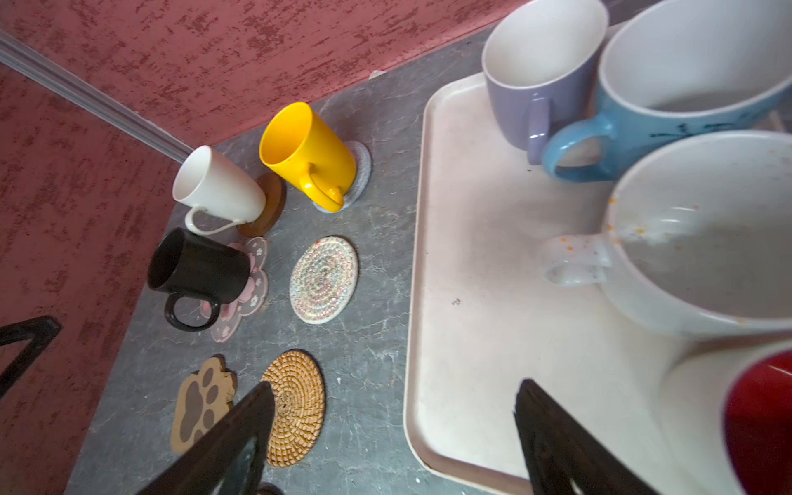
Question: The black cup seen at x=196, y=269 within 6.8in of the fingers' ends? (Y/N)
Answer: N.

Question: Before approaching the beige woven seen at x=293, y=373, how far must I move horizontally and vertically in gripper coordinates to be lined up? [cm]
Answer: Left: 11.1cm, down: 18.9cm.

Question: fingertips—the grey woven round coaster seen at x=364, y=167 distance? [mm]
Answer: 324mm.

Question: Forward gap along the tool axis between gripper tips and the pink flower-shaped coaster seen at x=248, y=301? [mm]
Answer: 264mm.

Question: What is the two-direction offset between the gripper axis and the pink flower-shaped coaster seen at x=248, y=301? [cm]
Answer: Left: 20.3cm, down: 16.9cm.

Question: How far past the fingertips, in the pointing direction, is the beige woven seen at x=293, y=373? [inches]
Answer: 6.4in.

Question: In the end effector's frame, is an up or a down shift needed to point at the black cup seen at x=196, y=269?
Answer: Down.

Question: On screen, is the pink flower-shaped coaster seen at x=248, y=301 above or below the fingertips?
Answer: Above.

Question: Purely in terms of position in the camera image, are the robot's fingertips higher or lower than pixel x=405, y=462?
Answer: Higher.

